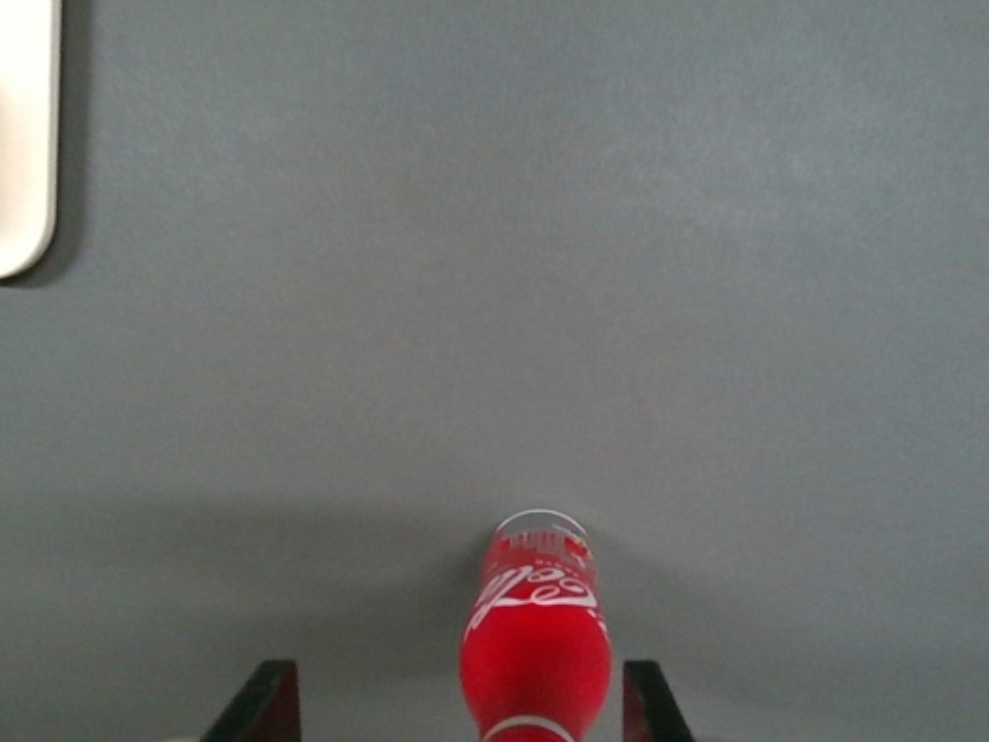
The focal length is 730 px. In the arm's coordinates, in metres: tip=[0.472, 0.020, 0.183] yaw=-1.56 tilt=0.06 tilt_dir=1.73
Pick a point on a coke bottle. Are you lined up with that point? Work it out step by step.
Coke bottle: at (534, 686)
Spot straight below the gripper: (503, 495)
Gap right in the image ≈ 0.017 m
Gap up in the image ≈ -0.021 m
Image right, in the arm's axes = (cos(yaw), sin(yaw)) = (cos(-1.56), sin(-1.56)) = (0.011, -1.000)
Image up, in the arm's axes = (-sin(yaw), cos(yaw)) = (1.000, 0.011)
Move = gap right * image right + gap up * image up = 0.017 * (0.011, -1.000) + (-0.021) * (1.000, 0.011) = (-0.021, -0.017) m
New position = tip + move = (0.472, 0.020) + (-0.021, -0.017) = (0.451, 0.003) m
Length of the move = sqrt((-0.021)^2 + (-0.017)^2) = 0.027 m
Lined up (within 0.02 m)? 0.027 >= 0.02, so no
